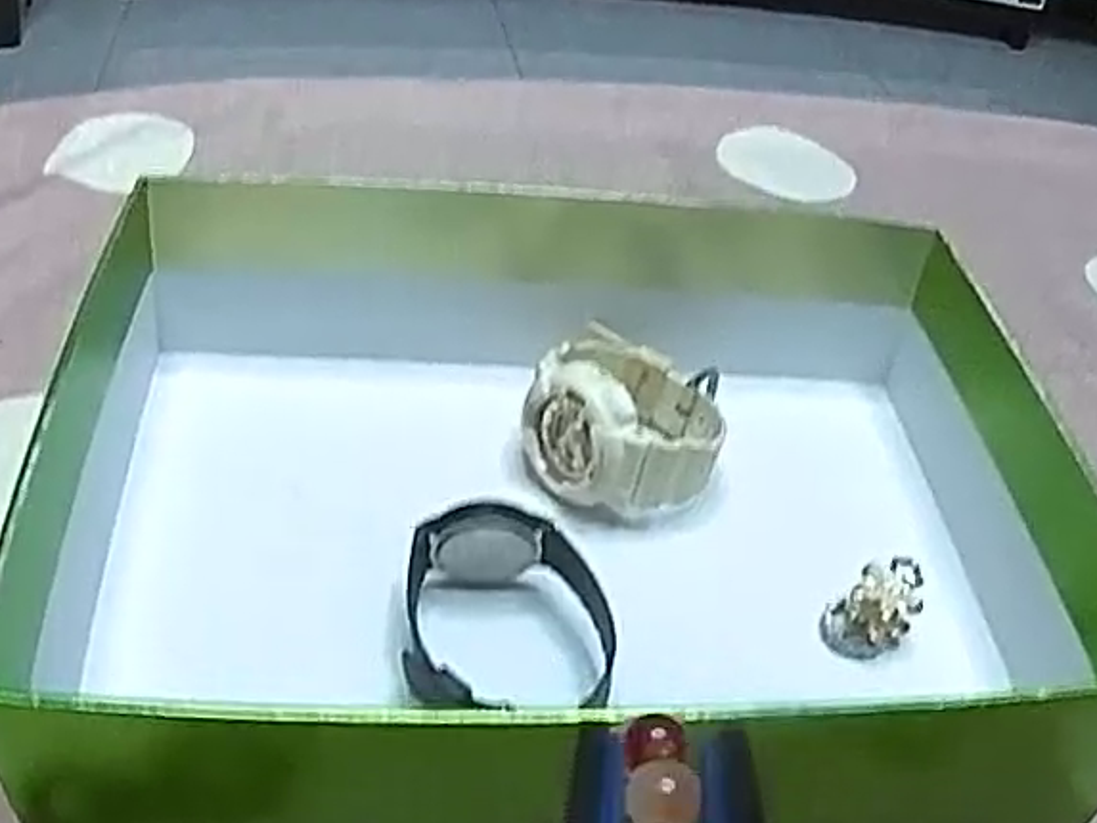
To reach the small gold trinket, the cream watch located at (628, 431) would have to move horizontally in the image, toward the right.
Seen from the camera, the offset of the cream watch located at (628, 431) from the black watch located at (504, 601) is 36 millimetres to the right, 49 millimetres up and 11 millimetres forward.
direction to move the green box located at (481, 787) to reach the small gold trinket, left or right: right
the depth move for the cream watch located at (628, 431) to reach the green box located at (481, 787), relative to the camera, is closer
